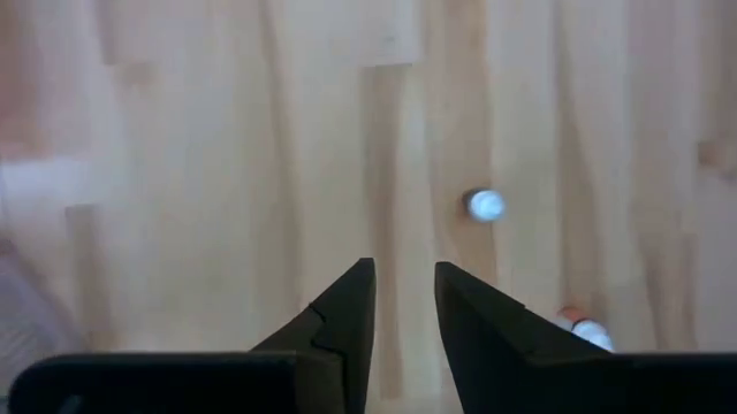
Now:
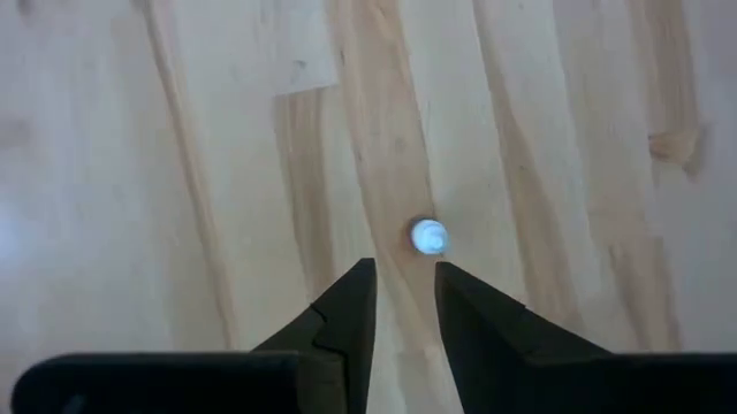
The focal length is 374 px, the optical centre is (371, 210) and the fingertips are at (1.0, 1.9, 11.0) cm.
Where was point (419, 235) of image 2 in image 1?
[477, 204]
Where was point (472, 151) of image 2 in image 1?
[532, 137]
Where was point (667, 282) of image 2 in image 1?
[691, 277]
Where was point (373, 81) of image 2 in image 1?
[452, 63]
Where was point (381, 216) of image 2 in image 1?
[442, 186]
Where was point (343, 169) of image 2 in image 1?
[414, 142]
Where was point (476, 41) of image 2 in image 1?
[548, 39]
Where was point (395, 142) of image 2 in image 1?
[464, 121]
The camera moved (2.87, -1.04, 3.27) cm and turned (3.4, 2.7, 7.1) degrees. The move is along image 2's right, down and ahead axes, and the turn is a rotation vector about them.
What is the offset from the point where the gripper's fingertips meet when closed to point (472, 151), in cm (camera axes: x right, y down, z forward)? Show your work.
Match in image 1: (532, 137)
Lens distortion: small
With the camera's turn undone = (532, 137) rotated by (-3.4, -2.7, -7.1) degrees = (501, 143)
Shift in x = 501 - 472 = 29 px
Pixels from centre = 501 - 371 = 130 px
Depth = (focal length × move right - pixels from centre × move ahead) / shift = (374 × 2.87 - 130 × 3.27) / 29 = (1073.38 - 425.1) / 29 = 648.28 / 29 = 22.4 cm
Right of the camera = (x - centre x) × depth / focal length = (472 - 371) × 22.4 / 374 = 6.0 cm
Down from the camera = (y - centre y) × depth / focal length = (151 - 210) × 22.4 / 374 = -3.5 cm
From the fingertips = (right, down, depth) - fingertips = (6.0, -3.5, 22.4) - (1.0, 1.9, 11.0) = (5.0, -5.4, 11.4) cm
Between the fingers? no
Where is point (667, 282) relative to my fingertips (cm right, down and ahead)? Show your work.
Match in image 1: (691, 277)
Lens distortion: small
With the camera's turn undone = (691, 277) rotated by (-3.4, -2.7, -7.1) degrees = (671, 259)
Shift in y = 259 - 282 = -23 px
Pixels from centre = 259 - 210 = 49 px
Depth = (focal length × move down - pixels from centre × move ahead) / shift = (374 × (-1.04) - 49 × 3.27) / (-23) = (-388.96 - 160.23) / (-23) = -549.19 / (-23) = 23.9 cm
Right of the camera ≈ 19.2 cm
Down from the camera ≈ 4.7 cm
From the fingertips = (right, down, depth) - fingertips = (19.2, 4.7, 23.9) - (1.0, 1.9, 11.0) = (18.2, 2.8, 12.9) cm
Between the fingers? no
